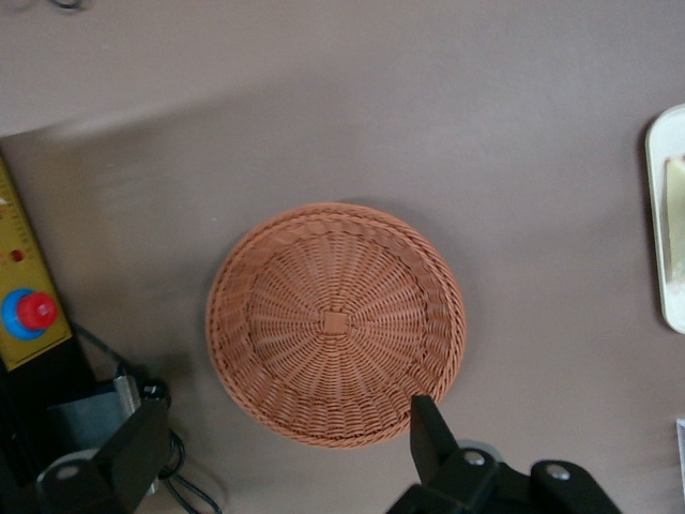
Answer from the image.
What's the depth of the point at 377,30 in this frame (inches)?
about 17.6 inches
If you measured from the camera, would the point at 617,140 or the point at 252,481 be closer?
the point at 617,140
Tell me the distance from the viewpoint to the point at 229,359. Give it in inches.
about 19.2 inches
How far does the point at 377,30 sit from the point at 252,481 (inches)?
about 23.4 inches
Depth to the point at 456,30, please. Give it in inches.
about 17.5 inches
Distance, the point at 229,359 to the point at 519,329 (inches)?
about 14.0 inches
